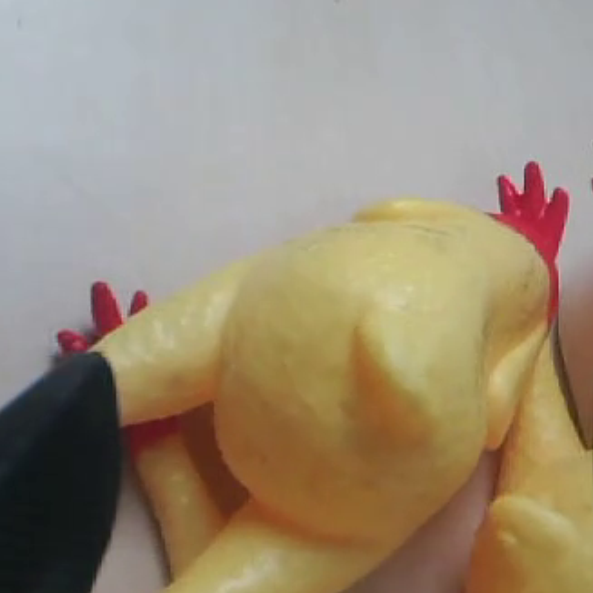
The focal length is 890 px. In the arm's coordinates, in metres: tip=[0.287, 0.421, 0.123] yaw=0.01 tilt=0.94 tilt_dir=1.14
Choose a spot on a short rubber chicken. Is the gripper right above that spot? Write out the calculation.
Short rubber chicken: pixel (359, 356)
Going straight down, the gripper lands at: (67, 507)
Offset right in the picture: about 0.037 m
Offset up in the picture: about 0.027 m
Picture right, in the arm's axes = (cos(yaw), sin(yaw)) = (cos(0.01), sin(0.01)) = (1.000, 0.010)
Picture up, in the arm's axes = (-sin(yaw), cos(yaw)) = (-0.010, 1.000)
Move = offset right * picture right + offset up * picture up = 0.037 * (1.000, 0.010) + 0.027 * (-0.010, 1.000) = (0.037, 0.027) m
New position = tip + move = (0.287, 0.421) + (0.037, 0.027) = (0.324, 0.448) m
Distance to move = sqrt(0.037^2 + 0.027^2) = 0.046 m
Lined up (within 0.02 m)? 0.046 >= 0.02, so no
